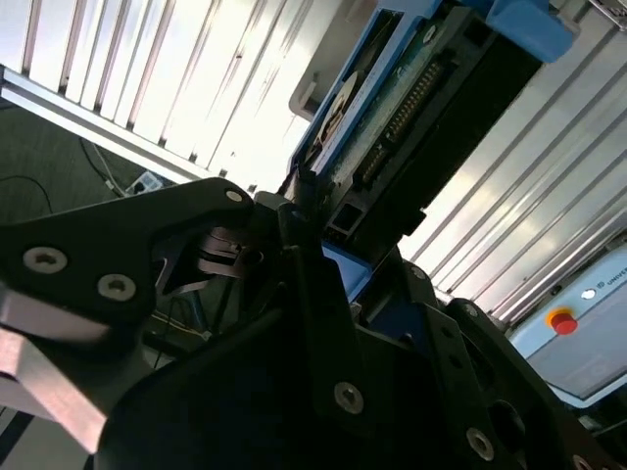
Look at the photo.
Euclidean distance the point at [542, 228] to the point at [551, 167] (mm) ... 86
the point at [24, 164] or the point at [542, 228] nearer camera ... point at [542, 228]
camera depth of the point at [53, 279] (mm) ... 66
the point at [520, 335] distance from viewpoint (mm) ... 551
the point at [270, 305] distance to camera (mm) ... 97
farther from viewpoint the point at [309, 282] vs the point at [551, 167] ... point at [551, 167]
